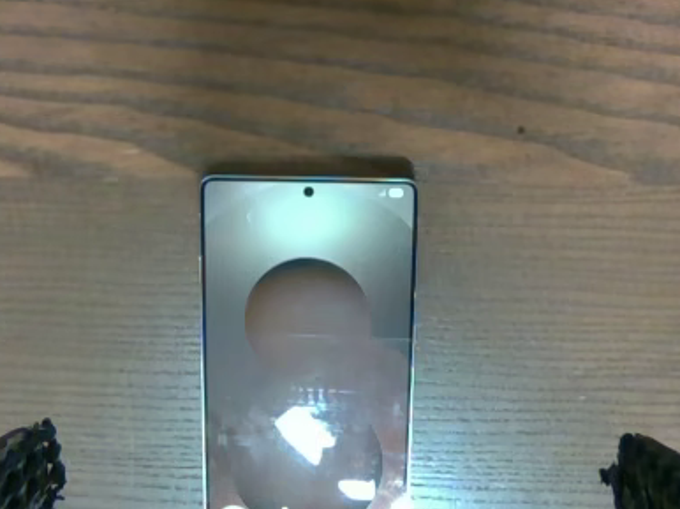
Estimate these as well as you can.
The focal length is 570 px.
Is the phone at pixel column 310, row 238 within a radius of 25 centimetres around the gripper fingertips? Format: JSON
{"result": true}
